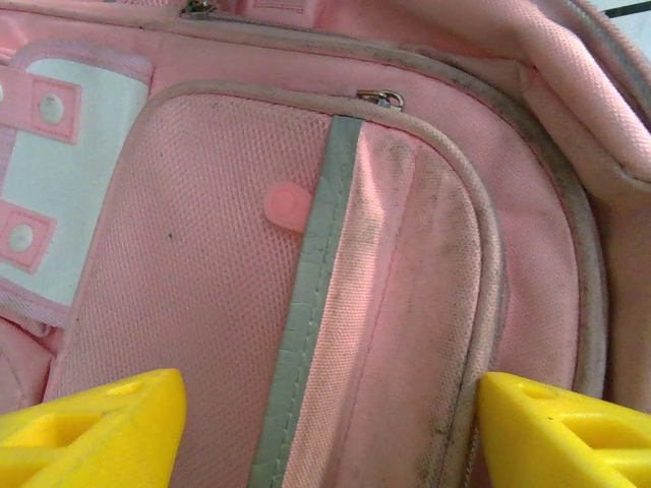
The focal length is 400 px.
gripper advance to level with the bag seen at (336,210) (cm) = 3.4
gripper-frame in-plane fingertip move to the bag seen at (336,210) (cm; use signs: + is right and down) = 0.2, -3.2
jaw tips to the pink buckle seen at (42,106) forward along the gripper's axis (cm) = 12.1
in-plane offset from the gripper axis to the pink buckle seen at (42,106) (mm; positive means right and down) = -130, -49
